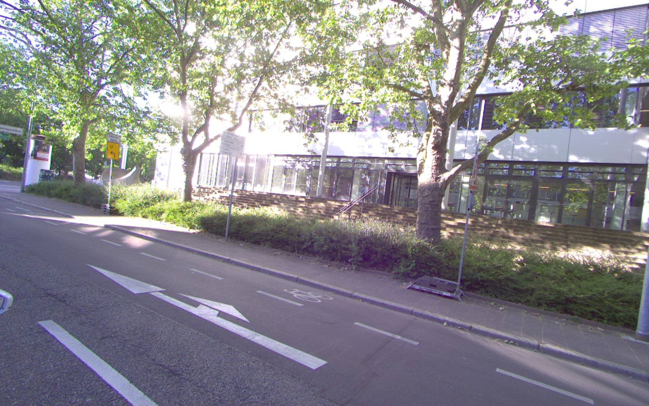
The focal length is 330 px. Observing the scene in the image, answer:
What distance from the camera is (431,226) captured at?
28.3 feet

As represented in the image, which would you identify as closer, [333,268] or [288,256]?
[333,268]

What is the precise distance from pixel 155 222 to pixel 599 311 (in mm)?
14432

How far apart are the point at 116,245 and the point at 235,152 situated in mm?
4423

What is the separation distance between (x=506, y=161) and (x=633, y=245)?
26.2 feet

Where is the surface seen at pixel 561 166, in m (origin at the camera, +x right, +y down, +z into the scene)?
(14.83, -2.73, 21.02)

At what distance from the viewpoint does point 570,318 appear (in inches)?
254

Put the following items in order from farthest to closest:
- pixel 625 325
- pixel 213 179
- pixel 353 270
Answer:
pixel 213 179
pixel 353 270
pixel 625 325

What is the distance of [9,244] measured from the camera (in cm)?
704

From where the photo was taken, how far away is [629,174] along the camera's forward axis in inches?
633

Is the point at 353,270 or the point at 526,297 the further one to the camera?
the point at 353,270

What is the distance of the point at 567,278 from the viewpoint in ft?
23.9

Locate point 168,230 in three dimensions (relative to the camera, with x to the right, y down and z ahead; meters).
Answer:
(-5.81, 0.67, 12.30)

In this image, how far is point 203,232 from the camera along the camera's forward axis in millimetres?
12314

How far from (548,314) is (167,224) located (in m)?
12.8

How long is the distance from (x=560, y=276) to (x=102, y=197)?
1815 centimetres

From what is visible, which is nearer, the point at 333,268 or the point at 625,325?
the point at 625,325

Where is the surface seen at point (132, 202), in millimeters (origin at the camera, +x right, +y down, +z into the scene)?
(-8594, -394, 14831)

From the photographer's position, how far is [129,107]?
20933 mm

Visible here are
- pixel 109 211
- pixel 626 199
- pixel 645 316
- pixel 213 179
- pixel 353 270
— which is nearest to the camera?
pixel 645 316

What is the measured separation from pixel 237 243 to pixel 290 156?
54.8ft

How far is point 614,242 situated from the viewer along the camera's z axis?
1215cm

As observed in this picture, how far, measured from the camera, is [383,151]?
888 inches
